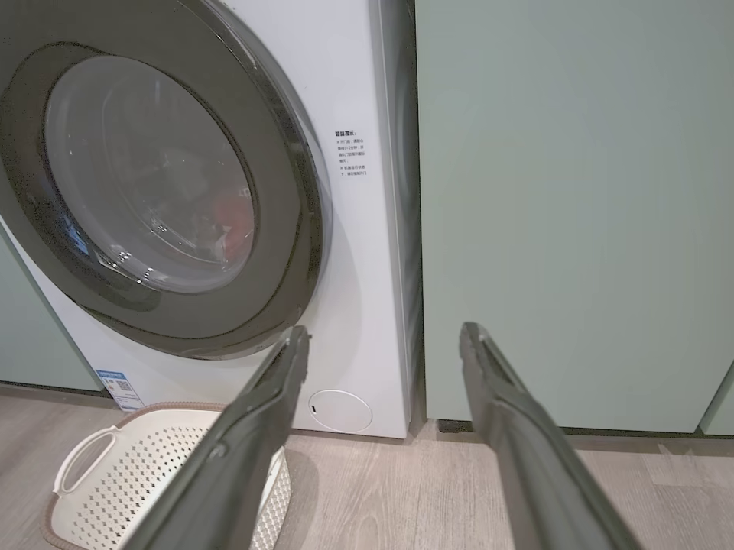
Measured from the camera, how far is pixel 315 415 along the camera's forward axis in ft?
2.146

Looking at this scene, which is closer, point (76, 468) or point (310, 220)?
point (310, 220)

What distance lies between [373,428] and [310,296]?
0.307m

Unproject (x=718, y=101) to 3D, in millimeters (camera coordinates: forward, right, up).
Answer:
(322, 329, 163)

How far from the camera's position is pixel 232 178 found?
466mm

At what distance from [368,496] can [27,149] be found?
68.5 cm

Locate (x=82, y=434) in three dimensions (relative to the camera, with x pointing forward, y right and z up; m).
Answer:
(0.797, -0.612, -0.343)

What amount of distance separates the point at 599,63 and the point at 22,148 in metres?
0.667

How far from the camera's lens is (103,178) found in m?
0.515

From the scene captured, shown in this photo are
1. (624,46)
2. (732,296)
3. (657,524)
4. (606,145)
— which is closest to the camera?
(624,46)

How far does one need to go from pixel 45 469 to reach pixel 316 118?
2.857 feet

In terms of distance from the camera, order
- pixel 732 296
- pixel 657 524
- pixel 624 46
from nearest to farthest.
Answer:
pixel 624 46 → pixel 732 296 → pixel 657 524

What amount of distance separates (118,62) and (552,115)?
1.539ft

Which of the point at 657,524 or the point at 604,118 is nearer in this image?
the point at 604,118

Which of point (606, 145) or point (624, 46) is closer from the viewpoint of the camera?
point (624, 46)

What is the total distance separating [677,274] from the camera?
0.414 m

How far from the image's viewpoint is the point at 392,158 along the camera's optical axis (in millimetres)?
405

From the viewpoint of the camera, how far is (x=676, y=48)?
0.309 m

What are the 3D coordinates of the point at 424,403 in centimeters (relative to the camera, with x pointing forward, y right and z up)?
(69.2, 10.8, -24.2)

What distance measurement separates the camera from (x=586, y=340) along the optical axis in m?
0.480

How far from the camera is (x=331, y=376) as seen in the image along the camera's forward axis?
59.2cm

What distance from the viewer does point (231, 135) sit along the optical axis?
0.417 m

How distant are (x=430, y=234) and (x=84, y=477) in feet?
1.952
